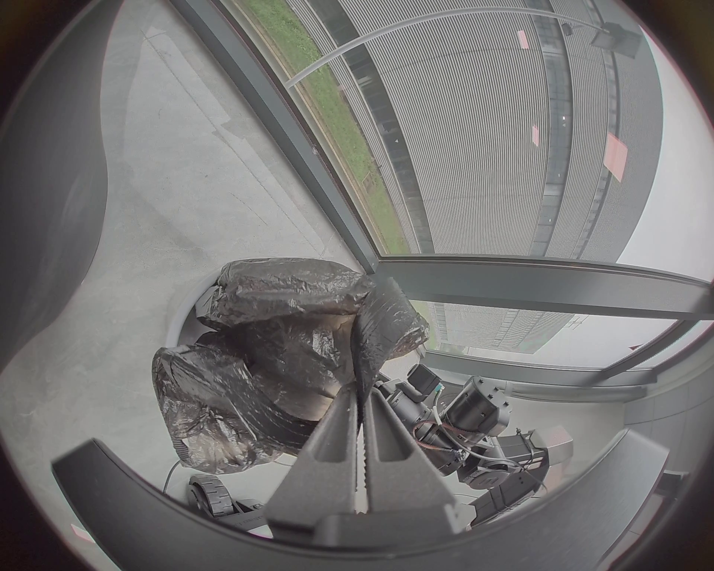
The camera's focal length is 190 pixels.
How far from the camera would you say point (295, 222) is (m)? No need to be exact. 0.51 meters.
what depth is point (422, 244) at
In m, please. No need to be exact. 0.70 meters.
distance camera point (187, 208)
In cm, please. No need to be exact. 28 centimeters.
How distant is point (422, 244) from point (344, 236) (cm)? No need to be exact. 29 centimeters.
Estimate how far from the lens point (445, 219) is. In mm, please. 565 millimeters.
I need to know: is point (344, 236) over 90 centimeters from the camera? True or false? False.
